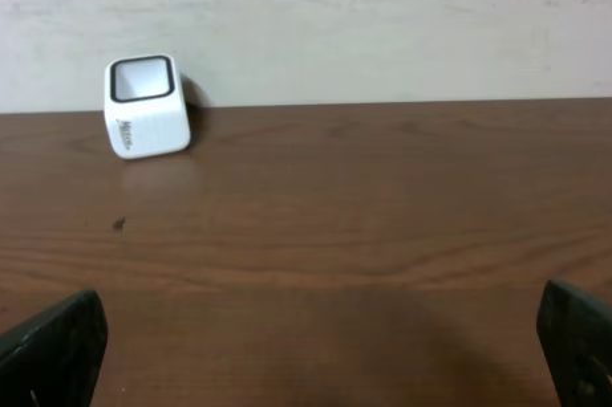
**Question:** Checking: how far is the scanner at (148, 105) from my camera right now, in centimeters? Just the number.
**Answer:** 47.6

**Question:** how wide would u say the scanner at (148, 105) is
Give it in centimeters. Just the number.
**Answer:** 8.7

